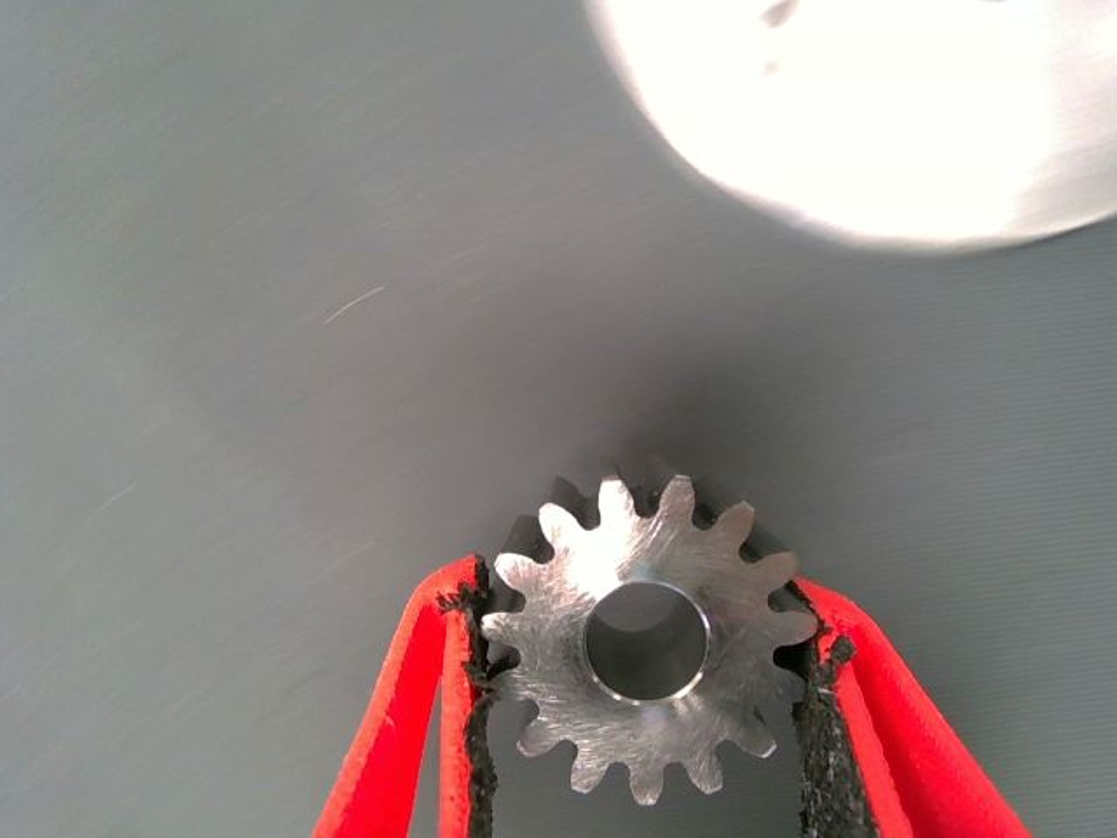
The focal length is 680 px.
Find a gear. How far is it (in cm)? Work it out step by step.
Position in the image: (653, 723)
Edge pixels: (600, 491), (703, 791)
Size in the image = √((703 - 600)² + (791 - 491)²) = 317 px
Physical size ≈ 3.9 cm
Distance from the camera = focal length × physical size / size in the image = 680 × 3.9 / 317 = 8.4 cm
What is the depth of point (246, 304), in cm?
13.1
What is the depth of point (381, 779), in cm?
6.4
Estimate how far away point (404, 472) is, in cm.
13.2
